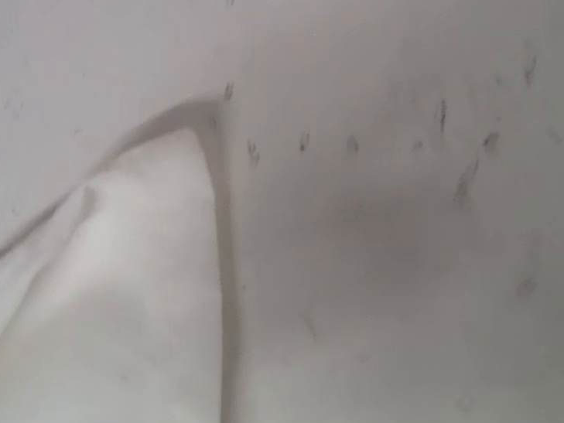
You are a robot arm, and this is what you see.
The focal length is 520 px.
Input: Hey, which is nearer the camera, the point at [271, 268] or the point at [112, 60]?
(A) the point at [271, 268]
(B) the point at [112, 60]
Output: A
Input: I'd like the distance from the camera to the white leg at [37, 363].
(A) 17 cm
(B) 10 cm
(C) 6 cm
(D) 28 cm
Output: A
Input: Who is nearer to the camera, the point at [297, 319] or the point at [244, 29]?
(A) the point at [244, 29]
(B) the point at [297, 319]
Output: B
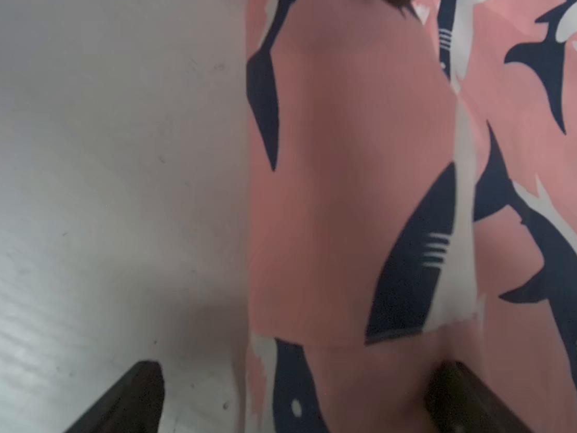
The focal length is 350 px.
Input: Hey, which is nearer the camera, the point at [448, 36] or the point at [47, 261]?
(A) the point at [448, 36]
(B) the point at [47, 261]
Output: B
Input: I'd like the distance from the camera to the point at [152, 374].
(A) 18 cm
(B) 10 cm
Output: B
Input: Who is nearer to the camera, the point at [572, 294] or the point at [151, 250]?
(A) the point at [572, 294]
(B) the point at [151, 250]
Output: B
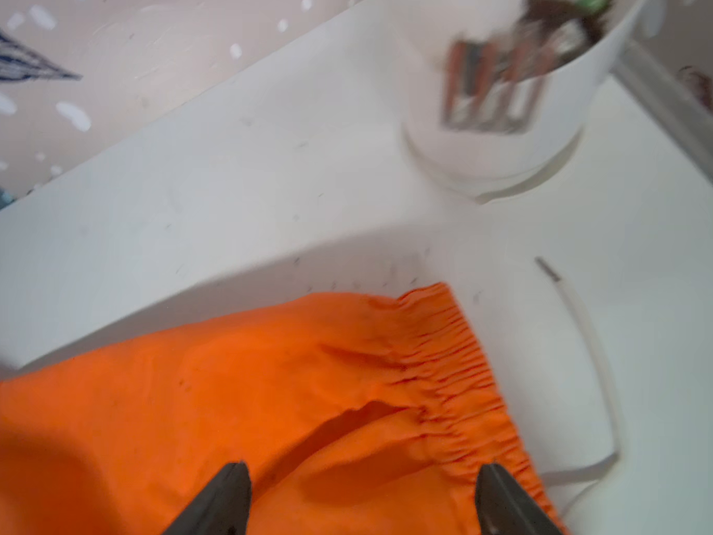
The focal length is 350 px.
Input: Hey, which is nearer the camera, the point at [490, 156] or the gathered elastic waistband at [453, 382]?
(A) the gathered elastic waistband at [453, 382]
(B) the point at [490, 156]
Output: A
Input: I'd like the distance from the camera to the thin white drawstring at [599, 361].
(A) 20 cm
(B) 5 cm
(C) 10 cm
Output: A
Input: Who is nearer to the camera, the point at [173, 75] or the point at [441, 342]?
(A) the point at [441, 342]
(B) the point at [173, 75]
Output: A
